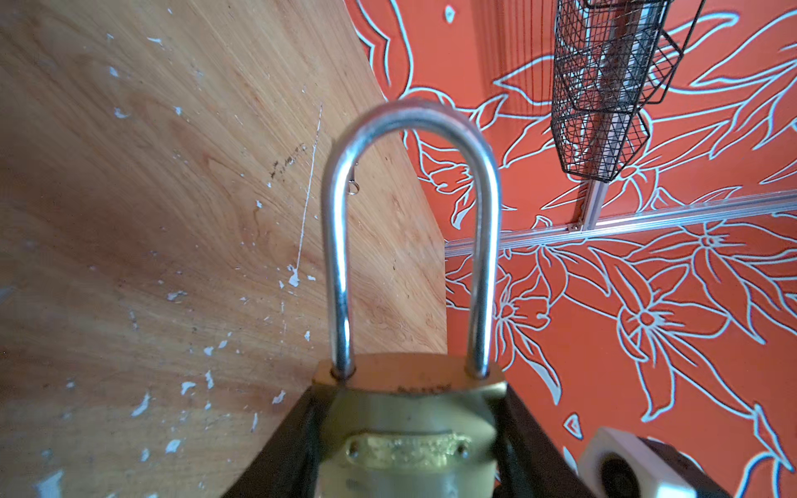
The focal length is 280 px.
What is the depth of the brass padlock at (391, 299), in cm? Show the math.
Real size ~ 4.4 cm
Edge pixels: (328, 299), (492, 299)
Size in pixels = 492 - 328 = 164 px
Depth = focal length * real size / size in pixels = 280 * 4.4 / 164 = 7.5 cm
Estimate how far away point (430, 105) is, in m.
0.063
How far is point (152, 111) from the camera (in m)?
0.139
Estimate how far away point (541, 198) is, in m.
0.712
